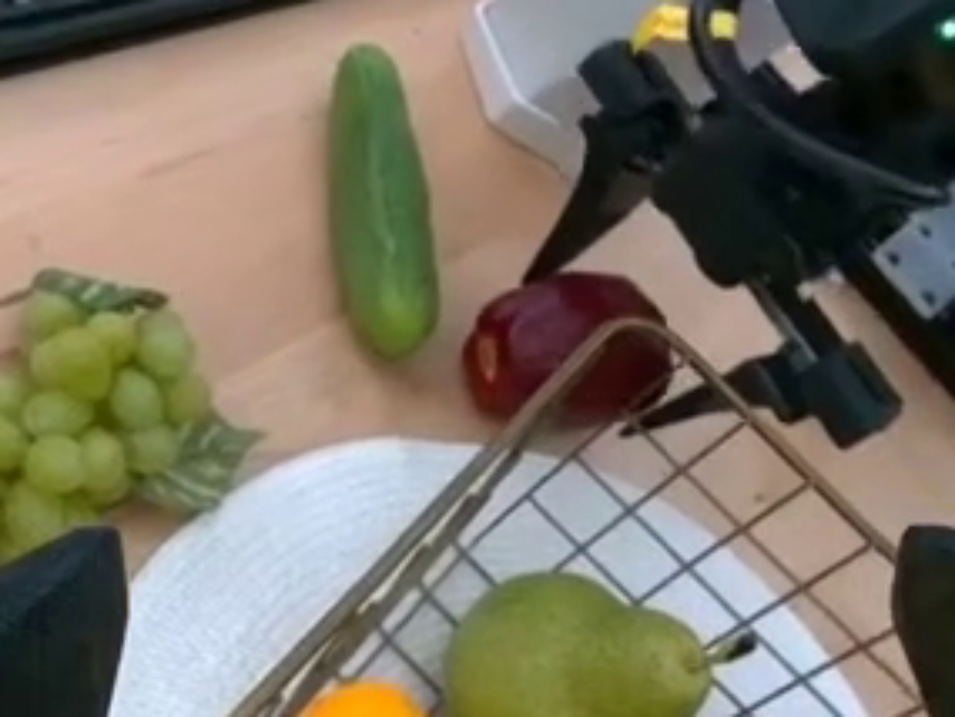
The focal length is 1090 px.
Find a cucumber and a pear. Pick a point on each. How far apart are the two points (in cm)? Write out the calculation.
Cucumber: at (383, 202), depth ≈ 46.0 cm
Pear: at (567, 685), depth ≈ 34.4 cm
Offset in the image plane ≈ 18.3 cm
Depth offset = 46.0 - 34.4 = 11.6 cm
Distance = √(offset in the image plane² + depth offset²) = √(18.3² + 11.6²) = 21.7 cm
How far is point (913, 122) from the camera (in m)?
0.344
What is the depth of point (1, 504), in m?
0.324
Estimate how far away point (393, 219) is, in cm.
45.6
